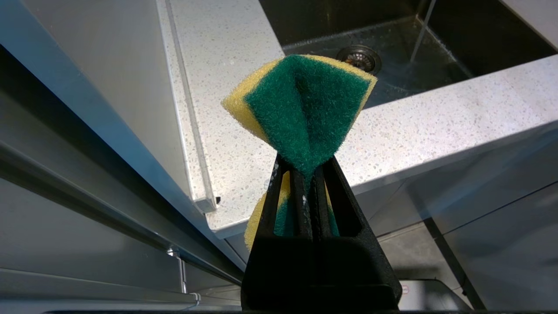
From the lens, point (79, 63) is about 0.13 meters away.
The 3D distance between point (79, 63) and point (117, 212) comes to 0.12 meters.
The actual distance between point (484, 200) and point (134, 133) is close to 0.93 meters.
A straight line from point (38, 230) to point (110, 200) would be 0.06 meters long.
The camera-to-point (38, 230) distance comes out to 0.15 meters.
